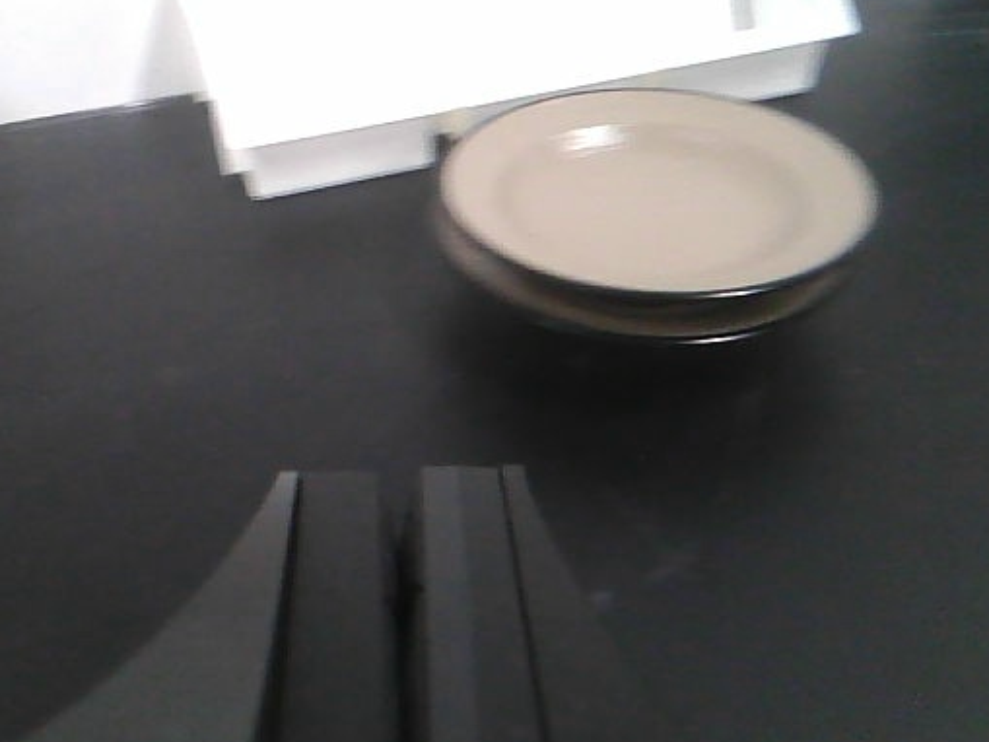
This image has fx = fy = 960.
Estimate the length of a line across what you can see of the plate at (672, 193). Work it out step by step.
Actual size ≈ 21.8 cm
Edges: (441, 183), (878, 202)
Size in the image = √((878 − 441)² + (202 − 183)²) = 437 px
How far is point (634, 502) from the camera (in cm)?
42.7
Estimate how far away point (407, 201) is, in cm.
65.6
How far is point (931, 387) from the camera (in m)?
0.475
